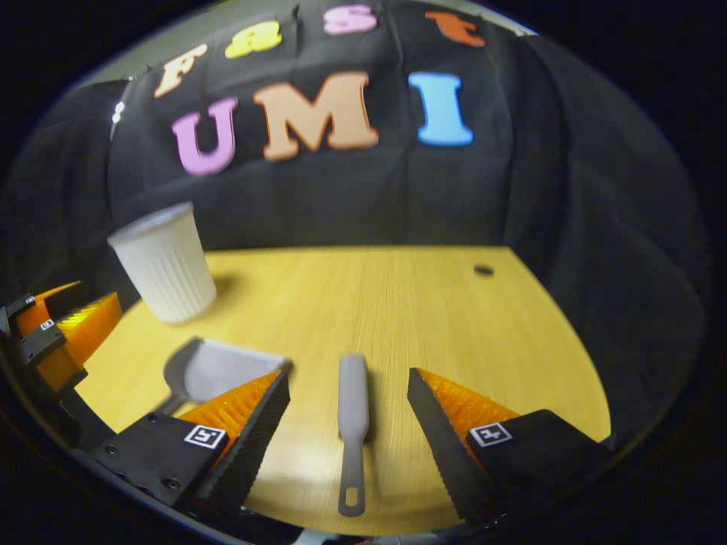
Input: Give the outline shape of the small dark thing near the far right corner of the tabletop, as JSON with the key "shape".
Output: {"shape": "oval"}
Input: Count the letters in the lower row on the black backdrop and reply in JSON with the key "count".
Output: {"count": 3}
Input: Which one's further back, the spot at (362, 180) or the spot at (439, 347)?
Output: the spot at (362, 180)
Input: How far apart are the spot at (362, 180) and the dustpan near (213, 371) in real space, point to point?
Output: 18.5 inches
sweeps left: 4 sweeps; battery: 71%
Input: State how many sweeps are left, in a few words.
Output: 4 sweeps
Input: What is the distance between the camera and the dustpan near (213, 371)?
Output: 10.6 inches
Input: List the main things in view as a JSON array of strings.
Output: ["white ribbed cup", "grey dustpan", "grey long-handled tool", "wooden table", "colourful letters", "black cloth backdrop", "orange and black gripper fingers", "small dark object"]
